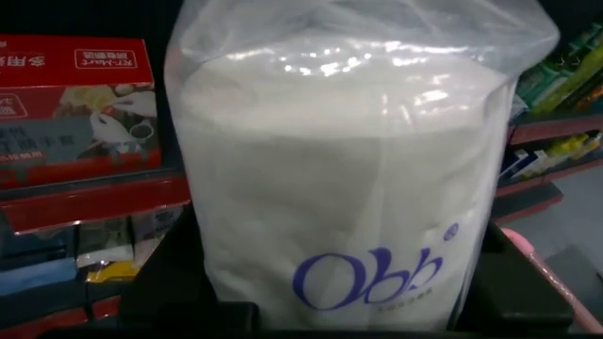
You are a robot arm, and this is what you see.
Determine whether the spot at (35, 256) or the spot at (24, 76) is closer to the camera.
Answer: The spot at (24, 76) is closer.
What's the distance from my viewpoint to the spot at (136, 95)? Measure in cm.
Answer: The spot at (136, 95) sits about 26 centimeters away.
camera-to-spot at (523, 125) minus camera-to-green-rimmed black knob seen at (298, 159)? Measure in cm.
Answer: I don't see the green-rimmed black knob anywhere in the frame.
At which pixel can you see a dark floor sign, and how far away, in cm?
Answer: I don't see any dark floor sign in this image.
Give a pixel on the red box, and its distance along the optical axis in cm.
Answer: (75, 104), 25 centimeters
